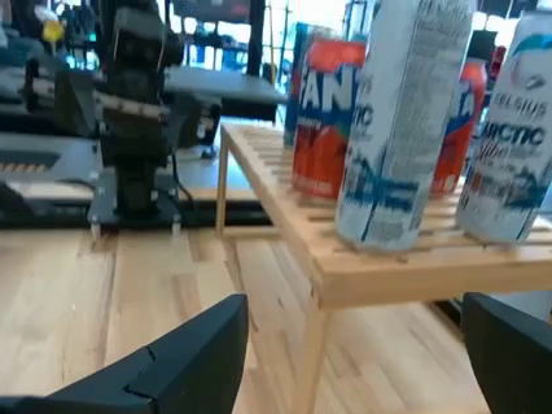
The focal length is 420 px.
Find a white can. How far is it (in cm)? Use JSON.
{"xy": [420, 30], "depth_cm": 21.6}
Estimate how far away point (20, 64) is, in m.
3.60
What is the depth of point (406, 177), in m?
0.25
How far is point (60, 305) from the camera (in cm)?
43.1
